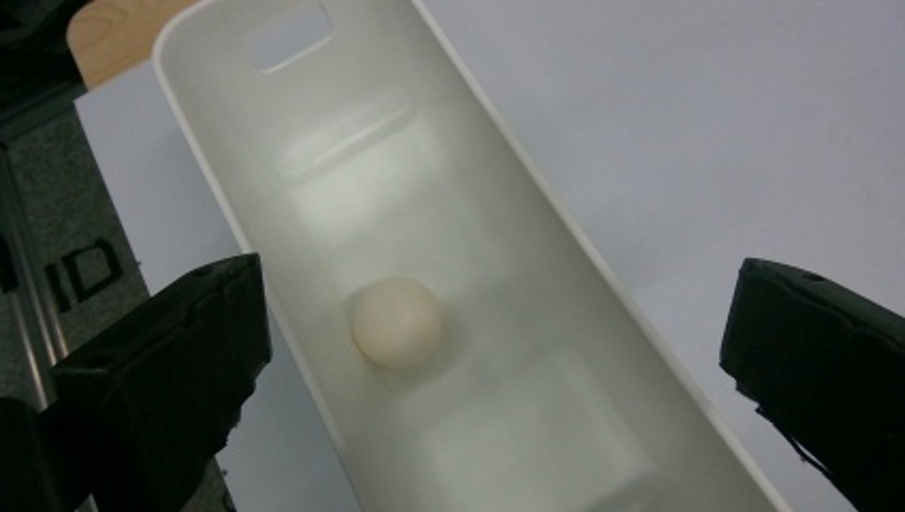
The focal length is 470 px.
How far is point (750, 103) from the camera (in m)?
0.25
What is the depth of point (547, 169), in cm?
24.7
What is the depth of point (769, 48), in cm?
25.3
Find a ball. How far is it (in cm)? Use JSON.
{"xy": [393, 321], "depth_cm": 22.1}
